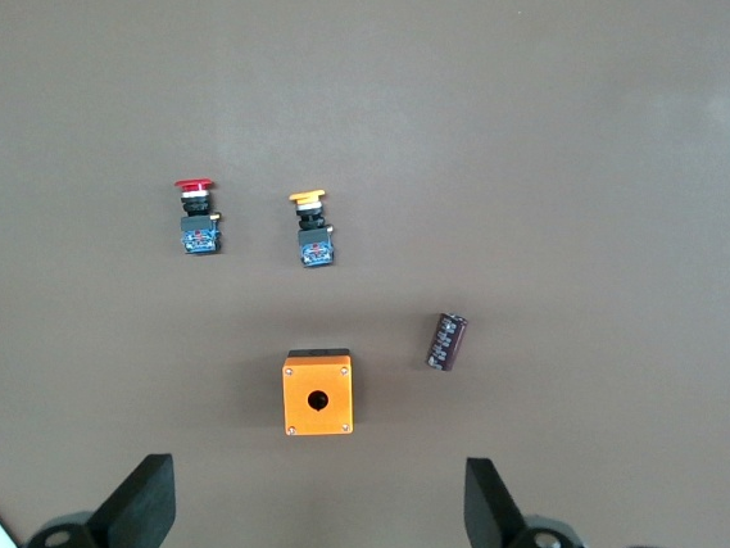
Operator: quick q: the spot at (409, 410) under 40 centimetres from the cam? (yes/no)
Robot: no
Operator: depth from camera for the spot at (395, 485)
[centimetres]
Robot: 60.5
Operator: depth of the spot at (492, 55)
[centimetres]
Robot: 54.2
